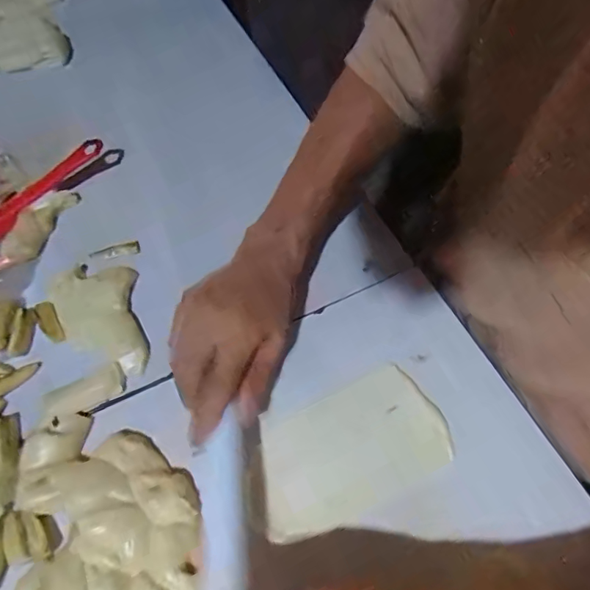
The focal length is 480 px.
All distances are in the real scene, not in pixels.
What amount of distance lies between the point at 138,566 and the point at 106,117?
0.542 m

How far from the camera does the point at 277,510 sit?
1.131 ft

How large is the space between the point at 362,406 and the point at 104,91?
0.533m

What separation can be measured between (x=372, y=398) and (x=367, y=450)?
4.0 cm

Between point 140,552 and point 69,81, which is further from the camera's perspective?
point 69,81

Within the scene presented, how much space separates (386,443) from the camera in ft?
1.213

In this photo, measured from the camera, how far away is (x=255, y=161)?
78.0cm

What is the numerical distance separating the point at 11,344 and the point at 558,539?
469 mm

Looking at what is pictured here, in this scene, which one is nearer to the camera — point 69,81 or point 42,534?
point 42,534

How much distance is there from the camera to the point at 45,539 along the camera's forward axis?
1.090 feet

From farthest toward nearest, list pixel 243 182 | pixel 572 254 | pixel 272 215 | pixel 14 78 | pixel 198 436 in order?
pixel 243 182 → pixel 14 78 → pixel 272 215 → pixel 198 436 → pixel 572 254

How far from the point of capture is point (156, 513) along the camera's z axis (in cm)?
32.9

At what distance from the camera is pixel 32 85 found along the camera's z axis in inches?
23.57

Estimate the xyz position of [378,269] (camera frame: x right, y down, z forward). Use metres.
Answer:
(0.076, -0.023, 0.440)

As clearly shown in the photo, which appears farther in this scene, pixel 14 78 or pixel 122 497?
pixel 14 78

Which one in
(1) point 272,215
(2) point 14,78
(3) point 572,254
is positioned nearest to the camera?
(3) point 572,254

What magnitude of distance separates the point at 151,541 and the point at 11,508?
0.105m

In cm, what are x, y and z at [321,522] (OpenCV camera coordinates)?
(1.9, 16.2, 34.3)

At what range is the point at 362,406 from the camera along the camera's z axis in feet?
1.248

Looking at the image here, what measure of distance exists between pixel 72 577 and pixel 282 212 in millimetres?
290

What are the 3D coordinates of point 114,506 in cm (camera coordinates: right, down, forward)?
(-12.3, 14.4, 32.5)

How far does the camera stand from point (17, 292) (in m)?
0.431

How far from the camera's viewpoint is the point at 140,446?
0.360 metres
